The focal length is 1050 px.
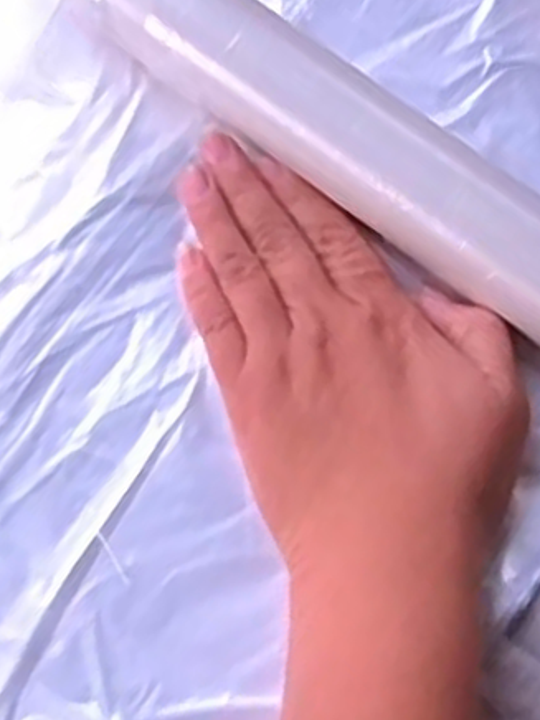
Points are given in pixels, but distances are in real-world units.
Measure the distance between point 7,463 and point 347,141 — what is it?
15.1 centimetres

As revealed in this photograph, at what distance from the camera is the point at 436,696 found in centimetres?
27.8

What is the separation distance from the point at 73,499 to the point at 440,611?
0.401 feet

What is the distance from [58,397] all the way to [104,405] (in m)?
0.015

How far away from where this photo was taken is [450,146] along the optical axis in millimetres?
332

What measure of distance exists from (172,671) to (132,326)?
11.0 cm

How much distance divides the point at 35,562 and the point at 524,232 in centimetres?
18.6

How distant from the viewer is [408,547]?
0.297m

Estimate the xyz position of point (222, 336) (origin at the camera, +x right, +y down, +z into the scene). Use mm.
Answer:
(-16, -8, 339)

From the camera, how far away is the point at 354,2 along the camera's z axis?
1.205 feet

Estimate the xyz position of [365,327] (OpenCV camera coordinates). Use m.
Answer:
(0.030, -0.011, 0.328)

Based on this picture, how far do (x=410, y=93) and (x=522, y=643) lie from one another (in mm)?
186

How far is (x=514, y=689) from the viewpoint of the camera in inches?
13.17

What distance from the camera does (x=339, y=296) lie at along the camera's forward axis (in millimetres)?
334

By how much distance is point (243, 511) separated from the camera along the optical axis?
34.1 cm

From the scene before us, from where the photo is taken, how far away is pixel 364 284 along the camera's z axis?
335 mm

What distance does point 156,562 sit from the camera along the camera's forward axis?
33.7 centimetres

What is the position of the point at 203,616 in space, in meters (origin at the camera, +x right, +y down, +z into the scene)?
(-0.021, 0.080, 0.336)
